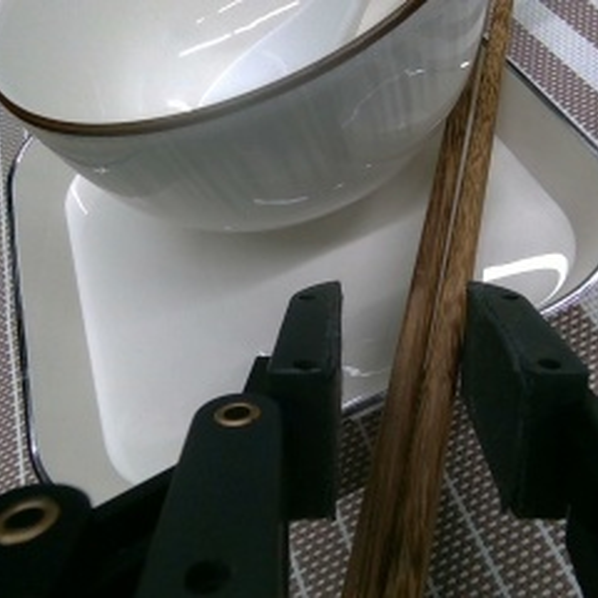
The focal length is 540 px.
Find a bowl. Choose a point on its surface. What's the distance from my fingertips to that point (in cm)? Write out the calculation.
Where the fingertips would meet: pixel (397, 335), depth ≈ 11.4 cm
Bowl: pixel (235, 110), depth ≈ 8.8 cm
Forward = object depth - fingertip depth = 8.8 - 11.4 = -2.6 cm
Right of the fingertips ≈ -2.9 cm
Down from the fingertips ≈ -3.8 cm
Distance = √(forward² + right² + down²) = √((-2.6)² + (-2.9)² + (-3.8)²) = 5.4 cm
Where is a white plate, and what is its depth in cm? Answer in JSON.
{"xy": [155, 300], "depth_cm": 16.1}
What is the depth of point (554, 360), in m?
0.07
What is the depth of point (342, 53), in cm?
8.7
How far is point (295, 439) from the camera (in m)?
0.08
